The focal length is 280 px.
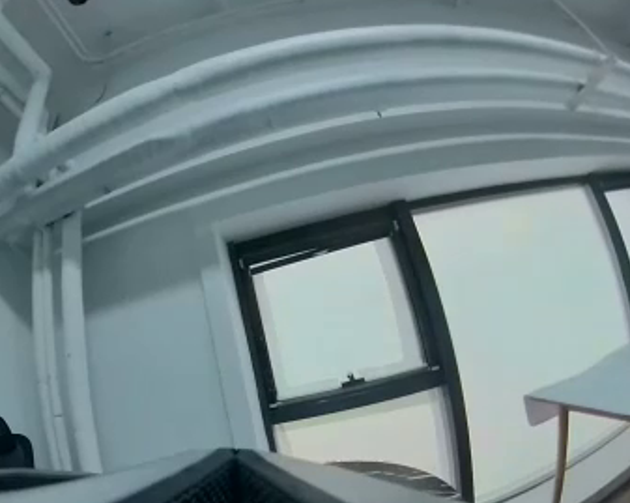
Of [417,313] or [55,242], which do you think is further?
[417,313]

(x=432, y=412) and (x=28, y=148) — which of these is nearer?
(x=28, y=148)

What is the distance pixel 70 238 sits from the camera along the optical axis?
0.944m

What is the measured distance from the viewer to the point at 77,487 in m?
0.046

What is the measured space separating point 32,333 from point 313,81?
1781mm

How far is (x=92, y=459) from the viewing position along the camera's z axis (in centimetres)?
65.3

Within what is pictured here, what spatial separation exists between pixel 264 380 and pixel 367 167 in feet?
3.646

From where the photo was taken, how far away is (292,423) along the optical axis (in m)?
1.223

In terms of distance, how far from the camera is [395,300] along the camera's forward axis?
149.8 cm

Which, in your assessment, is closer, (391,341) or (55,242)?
(55,242)

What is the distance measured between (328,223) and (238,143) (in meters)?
0.654

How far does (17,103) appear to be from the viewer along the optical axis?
91.9 cm

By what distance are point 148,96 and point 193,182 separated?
52.8cm

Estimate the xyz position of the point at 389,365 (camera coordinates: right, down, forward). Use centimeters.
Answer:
(40.0, 56.1, 138.9)

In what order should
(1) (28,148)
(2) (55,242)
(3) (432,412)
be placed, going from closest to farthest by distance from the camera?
1. (1) (28,148)
2. (2) (55,242)
3. (3) (432,412)

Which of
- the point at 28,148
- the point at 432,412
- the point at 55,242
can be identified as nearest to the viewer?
the point at 28,148

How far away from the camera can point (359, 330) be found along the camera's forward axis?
1.432 metres

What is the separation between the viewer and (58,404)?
0.684 meters

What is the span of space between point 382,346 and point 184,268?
1043mm

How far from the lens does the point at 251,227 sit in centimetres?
136.8

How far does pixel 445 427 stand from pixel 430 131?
1.472 meters

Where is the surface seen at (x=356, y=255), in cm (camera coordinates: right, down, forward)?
(22.0, 1.8, 155.5)

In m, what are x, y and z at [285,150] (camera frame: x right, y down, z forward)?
(-0.125, -0.470, 1.312)
